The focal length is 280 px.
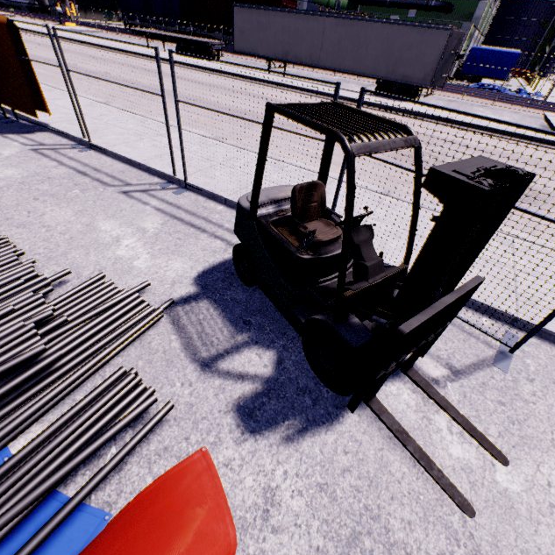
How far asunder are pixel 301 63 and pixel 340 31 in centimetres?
321

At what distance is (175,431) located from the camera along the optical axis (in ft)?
8.04

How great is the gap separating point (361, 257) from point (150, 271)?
9.48 ft

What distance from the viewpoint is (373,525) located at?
2.11 meters

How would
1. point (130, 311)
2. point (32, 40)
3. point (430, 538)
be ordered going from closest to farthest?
1. point (430, 538)
2. point (130, 311)
3. point (32, 40)

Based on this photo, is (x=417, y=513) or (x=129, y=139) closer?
(x=417, y=513)

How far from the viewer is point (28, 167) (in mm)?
5890

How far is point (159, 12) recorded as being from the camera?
34.6m

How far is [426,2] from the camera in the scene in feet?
114

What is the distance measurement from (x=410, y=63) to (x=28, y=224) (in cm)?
2067

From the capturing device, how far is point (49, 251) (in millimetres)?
4027

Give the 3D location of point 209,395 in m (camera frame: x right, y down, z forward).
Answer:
(-0.66, 1.14, 2.71)

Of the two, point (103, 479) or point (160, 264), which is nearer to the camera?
point (103, 479)

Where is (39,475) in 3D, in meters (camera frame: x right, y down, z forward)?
(-1.67, 1.39, 1.97)

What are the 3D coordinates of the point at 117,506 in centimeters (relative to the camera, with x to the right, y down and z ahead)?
(-117, 167, 205)

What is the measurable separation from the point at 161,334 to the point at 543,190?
36.1 feet

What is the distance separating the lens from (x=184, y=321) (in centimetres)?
334

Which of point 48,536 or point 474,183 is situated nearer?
point 474,183

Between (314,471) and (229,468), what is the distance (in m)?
0.70

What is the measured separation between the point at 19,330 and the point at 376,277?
3.34m

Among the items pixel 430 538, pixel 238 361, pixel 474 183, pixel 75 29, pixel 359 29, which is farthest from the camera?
pixel 75 29

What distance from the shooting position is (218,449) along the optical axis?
2384 millimetres

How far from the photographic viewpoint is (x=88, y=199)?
5190 millimetres
